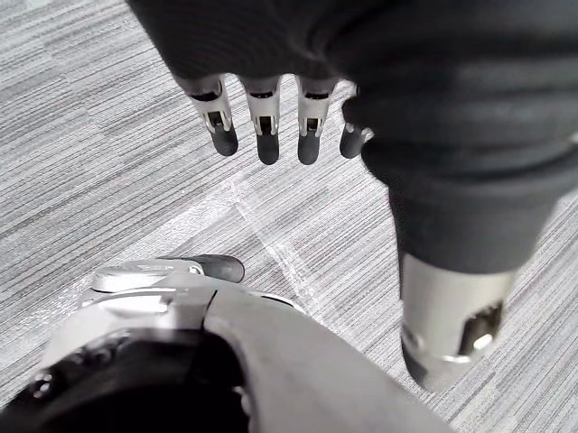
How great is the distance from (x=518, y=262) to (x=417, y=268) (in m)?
0.023

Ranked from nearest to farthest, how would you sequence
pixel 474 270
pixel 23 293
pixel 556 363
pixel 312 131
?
pixel 474 270 < pixel 312 131 < pixel 23 293 < pixel 556 363

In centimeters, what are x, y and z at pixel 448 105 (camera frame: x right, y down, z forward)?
(2.7, -2.1, 4.9)

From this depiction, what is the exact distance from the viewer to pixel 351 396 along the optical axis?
0.093 metres

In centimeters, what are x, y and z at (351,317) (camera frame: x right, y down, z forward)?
(12.0, 20.2, 59.3)

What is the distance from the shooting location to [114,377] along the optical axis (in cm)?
11.1

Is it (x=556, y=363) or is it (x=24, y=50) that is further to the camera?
(x=556, y=363)

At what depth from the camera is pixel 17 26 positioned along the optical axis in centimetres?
47.7

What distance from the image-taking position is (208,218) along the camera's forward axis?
53.5 centimetres

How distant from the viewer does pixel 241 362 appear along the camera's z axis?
0.109m

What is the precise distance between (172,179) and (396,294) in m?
0.532

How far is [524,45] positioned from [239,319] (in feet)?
0.422

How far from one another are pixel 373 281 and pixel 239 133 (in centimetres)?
42.9

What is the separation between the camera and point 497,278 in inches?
2.65

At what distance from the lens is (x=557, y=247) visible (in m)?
0.735

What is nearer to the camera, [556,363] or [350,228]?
[350,228]

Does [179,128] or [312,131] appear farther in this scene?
[179,128]

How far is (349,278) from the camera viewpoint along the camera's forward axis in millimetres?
595

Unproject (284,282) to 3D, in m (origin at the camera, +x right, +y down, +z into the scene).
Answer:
(-0.024, 0.120, 0.563)

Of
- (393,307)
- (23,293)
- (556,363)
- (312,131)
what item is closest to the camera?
(312,131)

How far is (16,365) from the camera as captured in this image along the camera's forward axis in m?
0.448

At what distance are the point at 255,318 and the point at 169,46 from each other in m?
0.109

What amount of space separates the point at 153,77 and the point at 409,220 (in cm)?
61.9
